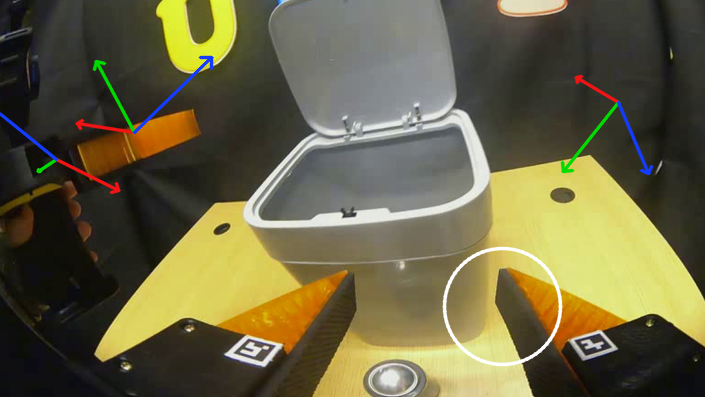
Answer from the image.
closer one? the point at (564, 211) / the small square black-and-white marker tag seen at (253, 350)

the small square black-and-white marker tag seen at (253, 350)

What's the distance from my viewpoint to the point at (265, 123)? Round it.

65 centimeters

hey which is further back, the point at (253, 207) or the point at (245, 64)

the point at (245, 64)

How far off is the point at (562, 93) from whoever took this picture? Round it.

48 centimeters

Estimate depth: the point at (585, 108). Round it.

49 centimeters

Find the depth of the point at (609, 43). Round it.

37 centimeters

